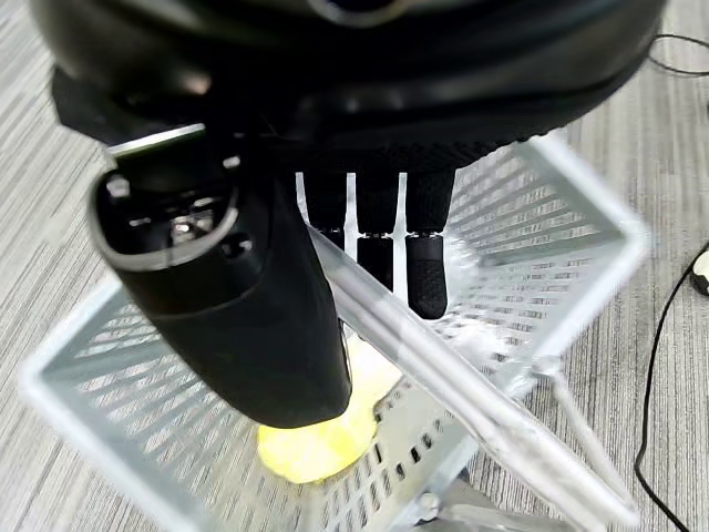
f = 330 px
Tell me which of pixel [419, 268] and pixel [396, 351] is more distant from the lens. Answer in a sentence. I'd go with pixel [419, 268].
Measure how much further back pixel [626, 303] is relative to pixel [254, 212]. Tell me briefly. 0.580 m behind.
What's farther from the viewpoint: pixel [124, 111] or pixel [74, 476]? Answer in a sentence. Pixel [74, 476] is more distant.
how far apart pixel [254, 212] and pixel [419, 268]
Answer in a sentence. That's roughly 0.091 m.
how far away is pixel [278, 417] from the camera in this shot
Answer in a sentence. I'd estimate 0.089 m.
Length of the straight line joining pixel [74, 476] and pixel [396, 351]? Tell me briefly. Estimated: 0.834 m.
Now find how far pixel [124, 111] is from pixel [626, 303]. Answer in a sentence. That's roughly 0.808 m.
